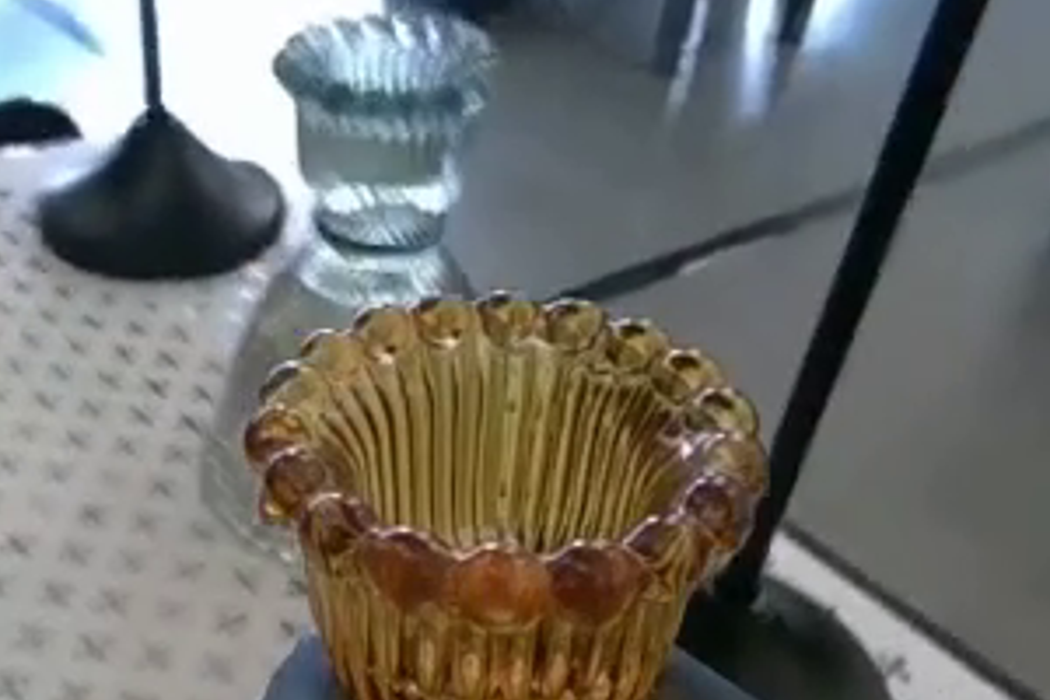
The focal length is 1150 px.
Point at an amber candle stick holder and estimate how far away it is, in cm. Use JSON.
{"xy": [502, 453], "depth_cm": 10.3}
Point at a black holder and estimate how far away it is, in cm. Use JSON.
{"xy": [169, 215], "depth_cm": 30.0}
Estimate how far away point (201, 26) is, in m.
3.33
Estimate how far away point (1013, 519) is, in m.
1.82
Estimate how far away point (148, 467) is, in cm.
24.3
